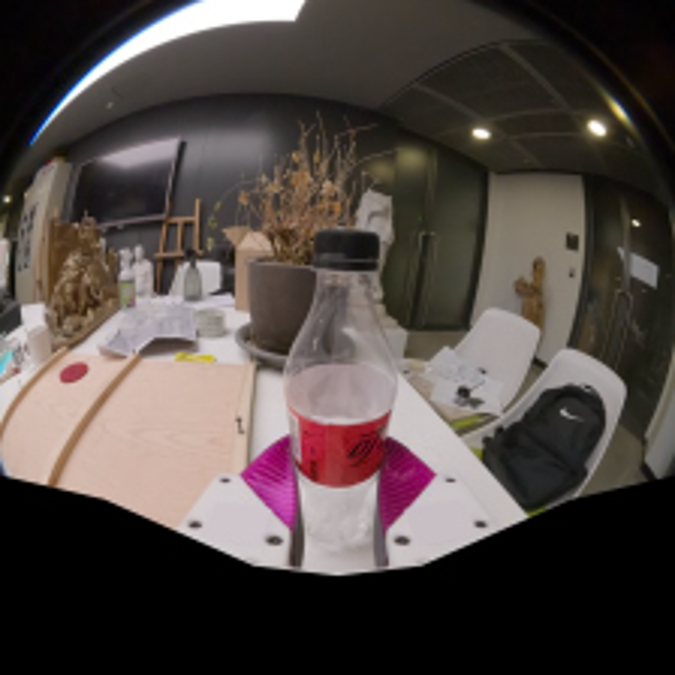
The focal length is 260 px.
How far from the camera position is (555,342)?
243.6 cm

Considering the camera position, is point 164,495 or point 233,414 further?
point 233,414

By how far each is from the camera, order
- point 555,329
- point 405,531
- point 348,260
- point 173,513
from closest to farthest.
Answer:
point 405,531
point 348,260
point 173,513
point 555,329

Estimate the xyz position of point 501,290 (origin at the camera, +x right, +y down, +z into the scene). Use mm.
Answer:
(2384, -665, 3290)

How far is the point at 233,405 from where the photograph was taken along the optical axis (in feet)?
1.21

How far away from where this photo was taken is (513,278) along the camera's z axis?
3.06 m

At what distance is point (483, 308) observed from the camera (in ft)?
12.03

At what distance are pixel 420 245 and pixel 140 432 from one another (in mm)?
3400

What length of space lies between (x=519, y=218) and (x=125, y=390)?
4.22 metres

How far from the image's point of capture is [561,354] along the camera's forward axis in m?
0.68

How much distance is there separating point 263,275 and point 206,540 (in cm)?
45.1

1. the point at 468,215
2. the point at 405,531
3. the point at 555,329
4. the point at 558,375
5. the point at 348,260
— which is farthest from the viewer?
the point at 468,215

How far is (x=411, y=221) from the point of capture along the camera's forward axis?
2.97m

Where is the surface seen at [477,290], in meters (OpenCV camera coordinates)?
(2.207, -0.722, 3.746)

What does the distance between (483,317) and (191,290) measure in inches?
51.75

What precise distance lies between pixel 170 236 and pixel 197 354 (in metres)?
2.23

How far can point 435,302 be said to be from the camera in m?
3.53

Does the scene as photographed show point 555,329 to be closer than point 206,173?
No

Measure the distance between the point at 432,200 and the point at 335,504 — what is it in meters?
3.57

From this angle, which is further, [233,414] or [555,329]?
[555,329]

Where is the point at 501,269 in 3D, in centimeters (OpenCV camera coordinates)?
(239.4, -97.8, 325.1)

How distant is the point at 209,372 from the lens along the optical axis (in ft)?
1.47

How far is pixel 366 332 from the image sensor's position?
0.322 ft
